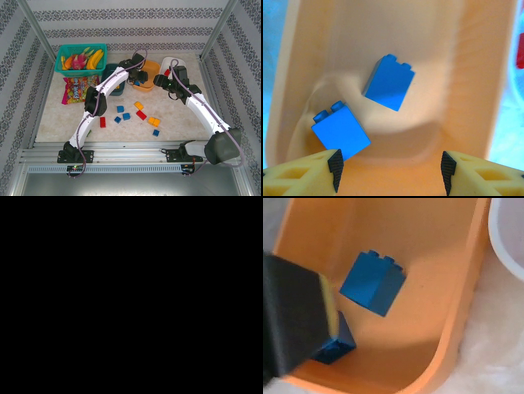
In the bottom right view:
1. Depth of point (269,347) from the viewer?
182 millimetres
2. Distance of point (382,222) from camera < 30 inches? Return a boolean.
true
